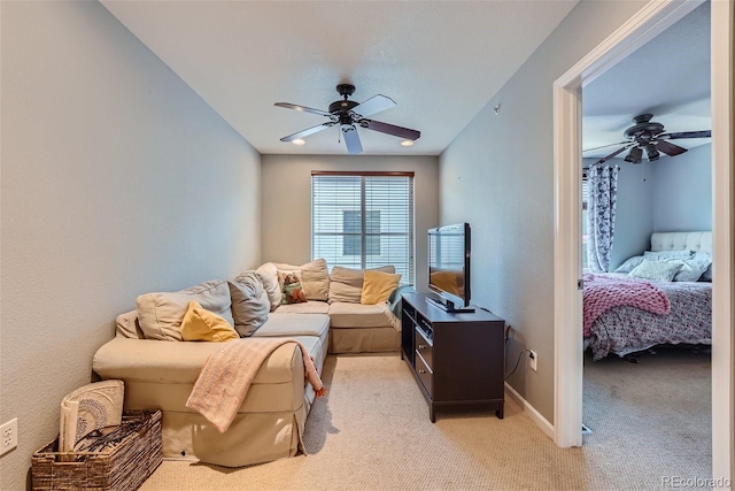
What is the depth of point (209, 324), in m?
1.915
